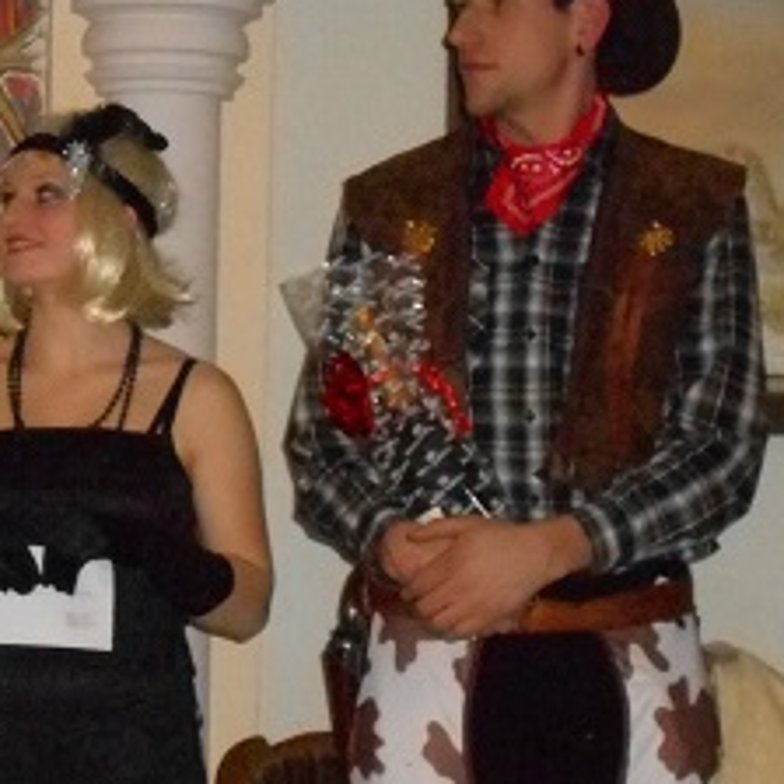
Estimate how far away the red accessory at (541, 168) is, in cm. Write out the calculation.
Edge pixels: (604, 98), (512, 233)
Actual size ≈ 18.2 cm
Size in pixels = sqrt((604 - 512)^2 + (233 - 98)^2) = 163 px
Focal length ≈ 3350 px
Distance from the camera = focal length * actual size / size in pixels = 3350 * 18.2 / 163 = 374.0 cm
